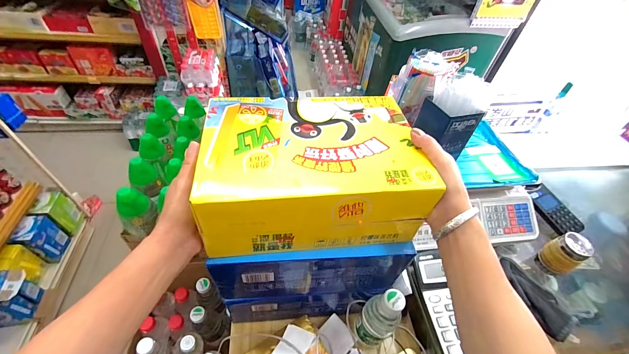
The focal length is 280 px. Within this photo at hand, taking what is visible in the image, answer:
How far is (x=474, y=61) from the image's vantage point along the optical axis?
5.645ft

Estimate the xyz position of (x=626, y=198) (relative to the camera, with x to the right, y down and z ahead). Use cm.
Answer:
(109.5, 7.6, 98.2)

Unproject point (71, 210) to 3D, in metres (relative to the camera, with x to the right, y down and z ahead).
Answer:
(-1.120, 0.154, 1.290)

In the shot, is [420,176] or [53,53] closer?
[420,176]

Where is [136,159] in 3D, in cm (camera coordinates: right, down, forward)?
(-35.6, -3.4, 56.0)

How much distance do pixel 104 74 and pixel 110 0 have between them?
1.631 feet

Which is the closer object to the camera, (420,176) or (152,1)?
(420,176)

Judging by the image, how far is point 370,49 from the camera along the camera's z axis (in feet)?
6.38

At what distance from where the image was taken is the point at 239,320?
0.53m

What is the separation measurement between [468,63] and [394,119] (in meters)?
1.70

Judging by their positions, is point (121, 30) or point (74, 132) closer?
point (121, 30)

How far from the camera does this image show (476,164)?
629mm

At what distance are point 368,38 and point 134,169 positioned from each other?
6.107 ft

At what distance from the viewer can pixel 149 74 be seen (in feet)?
5.67

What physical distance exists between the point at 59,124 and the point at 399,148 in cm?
242.0

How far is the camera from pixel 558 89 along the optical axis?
215.5cm

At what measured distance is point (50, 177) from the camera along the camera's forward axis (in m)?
1.23

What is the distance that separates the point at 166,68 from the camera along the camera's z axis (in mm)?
1664

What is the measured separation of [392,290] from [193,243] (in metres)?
0.29

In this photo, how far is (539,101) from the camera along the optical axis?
226.7 centimetres

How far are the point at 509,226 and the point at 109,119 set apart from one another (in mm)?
2306

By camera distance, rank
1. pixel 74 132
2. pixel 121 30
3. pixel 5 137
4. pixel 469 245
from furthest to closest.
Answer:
pixel 74 132
pixel 121 30
pixel 5 137
pixel 469 245

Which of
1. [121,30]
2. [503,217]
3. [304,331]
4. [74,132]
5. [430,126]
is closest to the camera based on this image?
[304,331]
